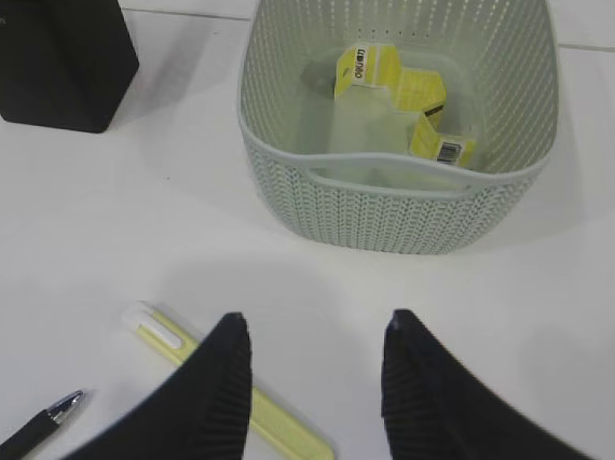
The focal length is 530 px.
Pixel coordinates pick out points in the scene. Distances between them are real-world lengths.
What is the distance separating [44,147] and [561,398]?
34.4cm

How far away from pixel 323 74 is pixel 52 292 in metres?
0.229

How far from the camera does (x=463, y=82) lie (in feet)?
1.245

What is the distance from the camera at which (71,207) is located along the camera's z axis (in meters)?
0.332

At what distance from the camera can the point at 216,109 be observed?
374 millimetres

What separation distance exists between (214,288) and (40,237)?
0.367 feet

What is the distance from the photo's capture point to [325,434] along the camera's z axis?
256 millimetres

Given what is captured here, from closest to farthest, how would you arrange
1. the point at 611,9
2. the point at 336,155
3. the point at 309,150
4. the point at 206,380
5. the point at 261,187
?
the point at 206,380, the point at 336,155, the point at 261,187, the point at 309,150, the point at 611,9

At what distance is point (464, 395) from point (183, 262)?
246mm

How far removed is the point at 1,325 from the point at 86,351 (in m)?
0.051

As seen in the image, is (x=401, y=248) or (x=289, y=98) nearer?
(x=401, y=248)

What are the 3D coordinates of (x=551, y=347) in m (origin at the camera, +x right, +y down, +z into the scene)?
(0.127, 0.061, 0.276)

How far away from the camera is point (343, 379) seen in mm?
269

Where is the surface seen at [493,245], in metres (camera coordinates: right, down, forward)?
(0.109, 0.009, 0.310)

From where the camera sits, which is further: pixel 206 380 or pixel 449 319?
pixel 449 319

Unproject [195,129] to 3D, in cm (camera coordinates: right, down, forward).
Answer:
(-7.7, -6.9, 36.4)

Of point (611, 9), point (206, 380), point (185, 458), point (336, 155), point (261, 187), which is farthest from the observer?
point (611, 9)

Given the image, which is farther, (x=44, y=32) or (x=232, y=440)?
(x=44, y=32)

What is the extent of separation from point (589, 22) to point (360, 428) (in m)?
0.367

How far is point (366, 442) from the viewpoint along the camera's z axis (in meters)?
0.253

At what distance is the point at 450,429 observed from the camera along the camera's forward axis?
0.240ft

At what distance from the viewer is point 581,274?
29.8 cm

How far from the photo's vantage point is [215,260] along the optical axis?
0.309 metres
